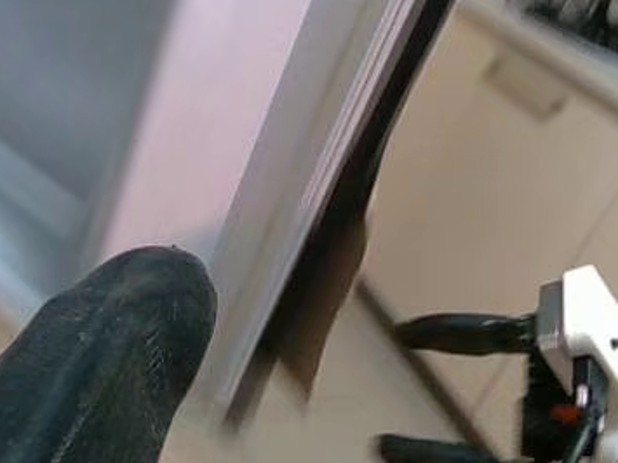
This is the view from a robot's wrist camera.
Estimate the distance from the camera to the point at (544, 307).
Estimated at 30.9 centimeters.
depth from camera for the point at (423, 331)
Estimated at 37.2 centimeters.
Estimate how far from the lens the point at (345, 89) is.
That's 25.0 centimeters.
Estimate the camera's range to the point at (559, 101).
About 108.0 centimeters from the camera.
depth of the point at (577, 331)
Close to 28.7 centimeters.
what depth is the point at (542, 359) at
31.5 centimeters from the camera.
